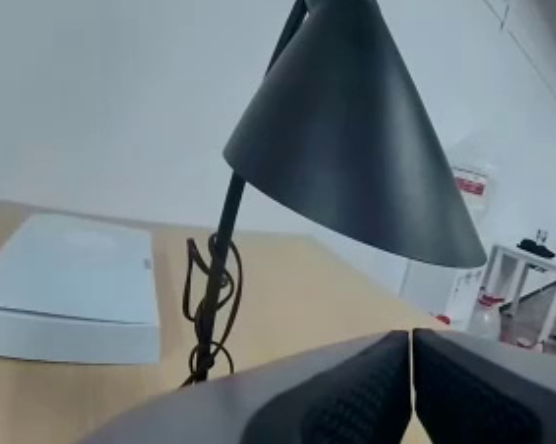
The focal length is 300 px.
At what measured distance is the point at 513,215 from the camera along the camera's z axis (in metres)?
1.751

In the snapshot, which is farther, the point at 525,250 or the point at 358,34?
the point at 525,250

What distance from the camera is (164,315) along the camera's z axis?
0.499 m

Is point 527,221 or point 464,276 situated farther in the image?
point 527,221

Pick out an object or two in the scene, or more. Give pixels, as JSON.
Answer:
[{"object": "flat white box", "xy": [63, 287]}]

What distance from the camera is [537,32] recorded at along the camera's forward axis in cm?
124.9

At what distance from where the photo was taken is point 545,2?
3.842 feet

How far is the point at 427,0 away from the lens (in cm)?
94.2

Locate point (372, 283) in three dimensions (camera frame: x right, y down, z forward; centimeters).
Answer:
(23.6, 16.8, 75.4)

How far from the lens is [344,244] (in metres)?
1.203

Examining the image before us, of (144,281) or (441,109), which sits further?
(441,109)

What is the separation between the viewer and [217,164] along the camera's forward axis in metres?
0.909

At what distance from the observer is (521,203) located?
1.764 meters

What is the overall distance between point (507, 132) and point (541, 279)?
2278 mm

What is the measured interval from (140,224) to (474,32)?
5.420 feet

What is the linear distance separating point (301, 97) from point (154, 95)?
792 mm

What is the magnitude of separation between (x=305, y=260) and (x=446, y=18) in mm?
1230

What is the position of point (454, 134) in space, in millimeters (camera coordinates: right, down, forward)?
(858, -435, 1249)
